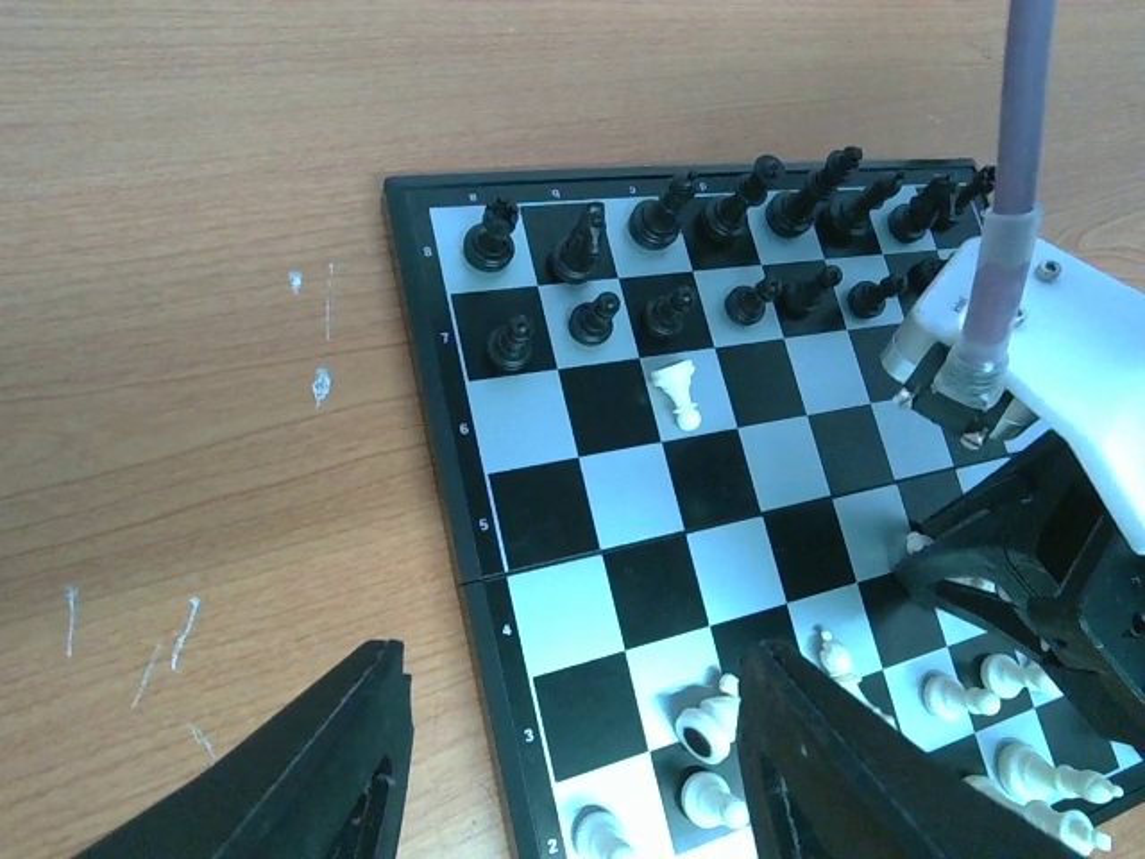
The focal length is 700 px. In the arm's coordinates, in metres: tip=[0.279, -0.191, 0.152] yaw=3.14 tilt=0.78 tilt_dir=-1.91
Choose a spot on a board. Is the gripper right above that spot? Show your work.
Board: at (630, 546)
Going straight down, the gripper lands at: (441, 661)
Gap right in the picture ≈ 0.059 m
Gap up in the picture ≈ 0.037 m
Picture right, in the arm's axes = (cos(yaw), sin(yaw)) = (cos(3.14), sin(3.14)) = (-1.000, 0.002)
Picture up, in the arm's axes = (-sin(yaw), cos(yaw)) = (-0.002, -1.000)
Move = gap right × picture right + gap up × picture up = 0.059 × (-1.000, 0.002) + 0.037 × (-0.002, -1.000) = (-0.059, -0.037) m
Target = tip + move = (0.279, -0.191) + (-0.059, -0.037) = (0.220, -0.228) m
Length of the move = √((-0.059)² + (-0.037)²) = 0.070 m
Lined up (within 0.02 m)? 0.070 ≥ 0.02, so no
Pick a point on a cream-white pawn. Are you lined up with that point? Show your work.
Cream-white pawn: at (1027, 777)
Going straight down, the gripper lands at: (441, 661)
Gap right in the picture ≈ 0.206 m
Gap up in the picture ≈ -0.042 m
Picture right, in the arm's axes = (cos(yaw), sin(yaw)) = (cos(3.14), sin(3.14)) = (-1.000, 0.002)
Picture up, in the arm's axes = (-sin(yaw), cos(yaw)) = (-0.002, -1.000)
Move = gap right × picture right + gap up × picture up = 0.206 × (-1.000, 0.002) + (-0.042) × (-0.002, -1.000) = (-0.206, 0.042) m
Target = tip + move = (0.279, -0.191) + (-0.206, 0.042) = (0.073, -0.149) m
Length of the move = √((-0.206)² + 0.042²) = 0.210 m
Lined up (within 0.02 m)? 0.210 ≥ 0.02, so no
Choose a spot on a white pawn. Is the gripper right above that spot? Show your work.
White pawn: at (673, 380)
Going straight down, the gripper lands at: (441, 661)
Gap right in the picture ≈ 0.072 m
Gap up in the picture ≈ 0.093 m
Picture right, in the arm's axes = (cos(yaw), sin(yaw)) = (cos(3.14), sin(3.14)) = (-1.000, 0.002)
Picture up, in the arm's axes = (-sin(yaw), cos(yaw)) = (-0.002, -1.000)
Move = gap right × picture right + gap up × picture up = 0.072 × (-1.000, 0.002) + 0.093 × (-0.002, -1.000) = (-0.072, -0.093) m
Target = tip + move = (0.279, -0.191) + (-0.072, -0.093) = (0.207, -0.284) m
Length of the move = √((-0.072)² + (-0.093)²) = 0.118 m
Lined up (within 0.02 m)? 0.118 ≥ 0.02, so no
